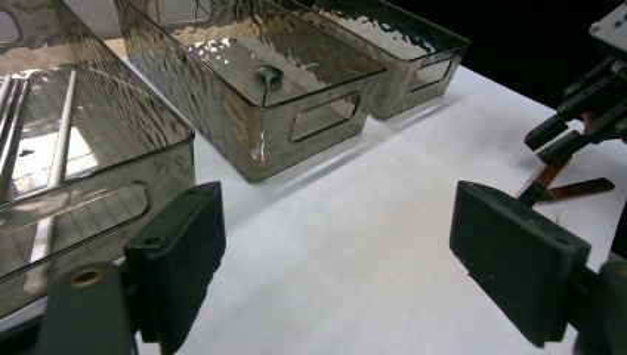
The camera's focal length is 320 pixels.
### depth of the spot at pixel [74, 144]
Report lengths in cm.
26.4 centimeters

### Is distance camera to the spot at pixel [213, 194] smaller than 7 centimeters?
No

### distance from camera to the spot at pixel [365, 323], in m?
0.203 meters

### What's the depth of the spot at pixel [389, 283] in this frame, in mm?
227 millimeters

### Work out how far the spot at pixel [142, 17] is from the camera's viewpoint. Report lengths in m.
0.294 meters

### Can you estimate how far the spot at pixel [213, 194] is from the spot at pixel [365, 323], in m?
0.156 meters

